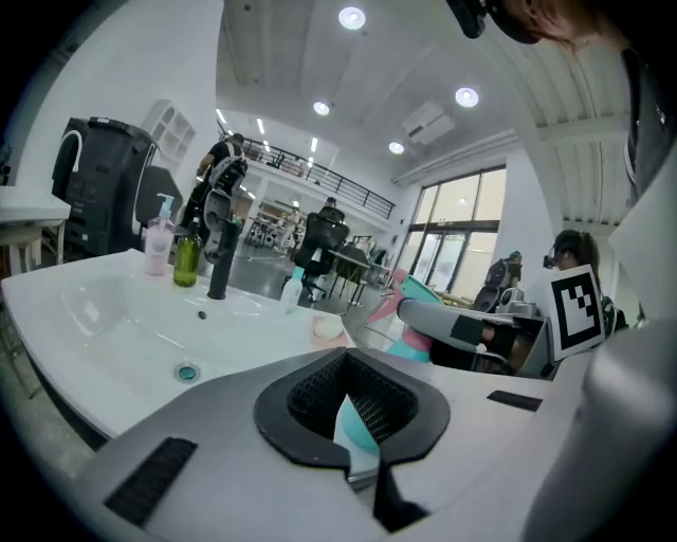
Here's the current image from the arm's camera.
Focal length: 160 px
closer one? the spot at pixel (474, 279) / the spot at pixel (317, 173)
A. the spot at pixel (474, 279)
B. the spot at pixel (317, 173)
-> A
From this vantage point, how far off is the spot at pixel (302, 172)?
A. 11.5 m
B. 5.3 m
-> B
whats closer to the camera the spot at pixel (387, 336) or the spot at pixel (465, 224)
A. the spot at pixel (387, 336)
B. the spot at pixel (465, 224)
-> A
I want to know how far the spot at pixel (330, 244) is from the camera.
A. 5.9 m
B. 1.0 m
C. 1.8 m
D. 3.3 m
-> C
